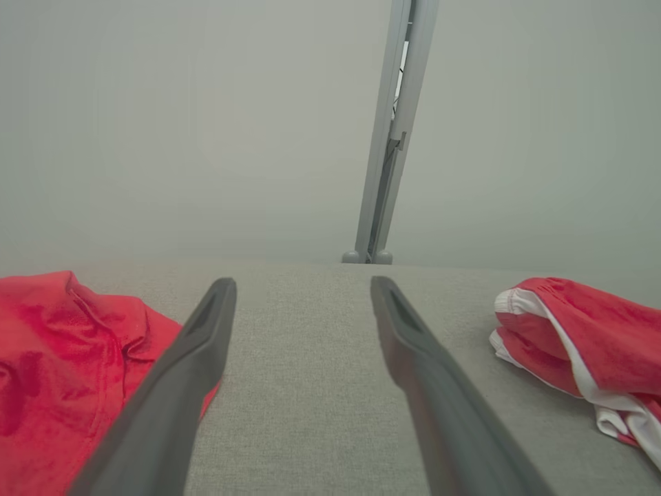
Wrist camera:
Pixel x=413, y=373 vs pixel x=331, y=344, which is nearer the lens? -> pixel x=413, y=373
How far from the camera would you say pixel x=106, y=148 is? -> around 63.1 centimeters
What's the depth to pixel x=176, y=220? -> around 71.1 centimeters
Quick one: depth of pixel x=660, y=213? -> around 77.7 centimeters
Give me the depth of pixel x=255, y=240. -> around 74.6 centimeters
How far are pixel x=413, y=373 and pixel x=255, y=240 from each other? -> around 69.9 centimeters
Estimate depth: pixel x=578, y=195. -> around 75.0 centimeters
